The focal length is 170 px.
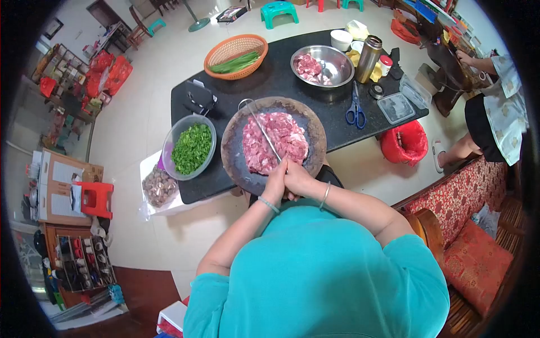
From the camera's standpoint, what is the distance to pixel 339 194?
33.5 cm

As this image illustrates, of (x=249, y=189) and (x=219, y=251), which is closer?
(x=219, y=251)

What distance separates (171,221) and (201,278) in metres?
1.092

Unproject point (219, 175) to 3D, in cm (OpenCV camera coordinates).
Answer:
(-17.7, 1.3, 58.6)

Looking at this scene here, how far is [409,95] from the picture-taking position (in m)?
0.505

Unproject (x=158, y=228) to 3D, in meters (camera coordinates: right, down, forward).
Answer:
(-0.939, 0.482, 1.173)

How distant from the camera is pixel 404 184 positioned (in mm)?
832

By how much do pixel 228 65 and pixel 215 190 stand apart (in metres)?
0.517

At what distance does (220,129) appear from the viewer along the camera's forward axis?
61.0 centimetres

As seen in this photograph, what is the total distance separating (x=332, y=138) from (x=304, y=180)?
250mm

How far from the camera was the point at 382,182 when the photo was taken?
2.931 ft

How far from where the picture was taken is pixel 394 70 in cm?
55.2

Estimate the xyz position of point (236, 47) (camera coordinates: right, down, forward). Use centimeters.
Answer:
(-16.0, -59.4, 66.1)

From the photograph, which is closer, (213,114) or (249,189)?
(249,189)

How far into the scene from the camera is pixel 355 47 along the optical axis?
53.4 cm

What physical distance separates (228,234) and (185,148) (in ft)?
1.225

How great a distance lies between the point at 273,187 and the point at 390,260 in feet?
0.909

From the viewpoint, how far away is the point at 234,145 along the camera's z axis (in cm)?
54.4

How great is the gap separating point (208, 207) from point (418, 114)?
4.164 feet

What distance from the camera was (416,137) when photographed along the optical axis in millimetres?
744

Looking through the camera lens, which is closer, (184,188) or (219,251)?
(219,251)
